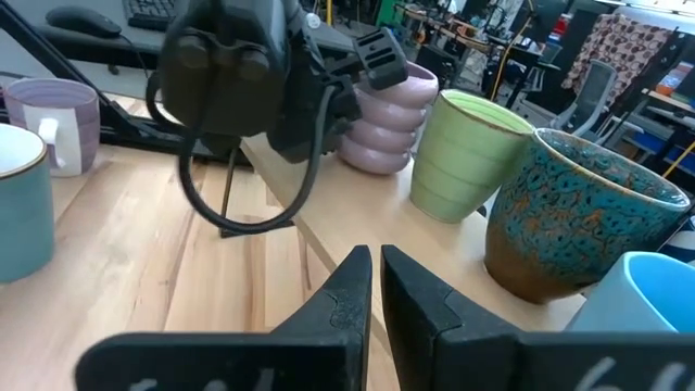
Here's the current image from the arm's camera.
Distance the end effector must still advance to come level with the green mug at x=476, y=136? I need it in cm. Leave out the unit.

17.8

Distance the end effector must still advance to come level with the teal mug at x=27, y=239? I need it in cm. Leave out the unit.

18.1

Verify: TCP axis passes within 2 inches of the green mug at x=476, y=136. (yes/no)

no

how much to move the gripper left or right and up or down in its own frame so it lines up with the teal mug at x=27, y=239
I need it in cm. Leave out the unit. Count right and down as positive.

[-29.3, 8.9]

